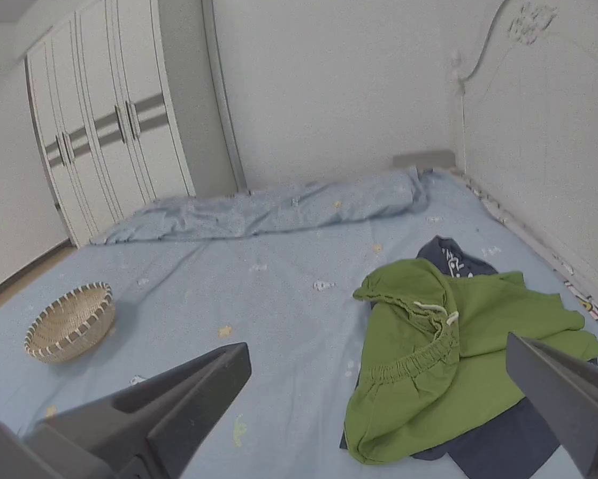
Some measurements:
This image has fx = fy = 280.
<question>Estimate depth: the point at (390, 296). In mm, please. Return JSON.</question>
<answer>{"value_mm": 435}</answer>
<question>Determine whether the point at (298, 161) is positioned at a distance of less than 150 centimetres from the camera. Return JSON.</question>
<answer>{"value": false}</answer>
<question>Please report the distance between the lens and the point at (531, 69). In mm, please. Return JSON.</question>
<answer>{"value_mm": 419}</answer>
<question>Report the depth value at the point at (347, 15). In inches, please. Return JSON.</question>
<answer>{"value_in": 55.4}</answer>
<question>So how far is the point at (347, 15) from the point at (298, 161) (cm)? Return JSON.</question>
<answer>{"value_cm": 104.5}</answer>
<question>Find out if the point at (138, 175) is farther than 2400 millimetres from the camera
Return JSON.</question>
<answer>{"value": false}</answer>
